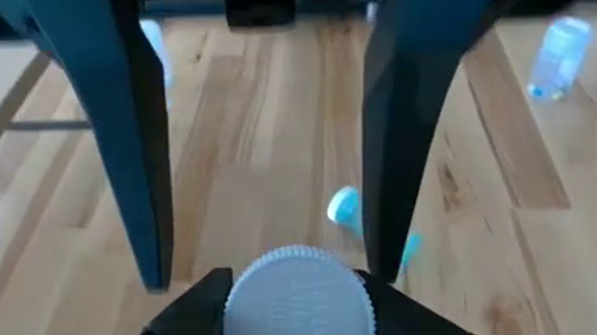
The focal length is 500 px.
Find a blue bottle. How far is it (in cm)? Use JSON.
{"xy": [570, 32], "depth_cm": 39.4}
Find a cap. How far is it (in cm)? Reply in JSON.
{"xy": [297, 309], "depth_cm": 8.8}
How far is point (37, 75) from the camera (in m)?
0.280
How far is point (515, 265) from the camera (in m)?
0.324
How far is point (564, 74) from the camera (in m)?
0.416
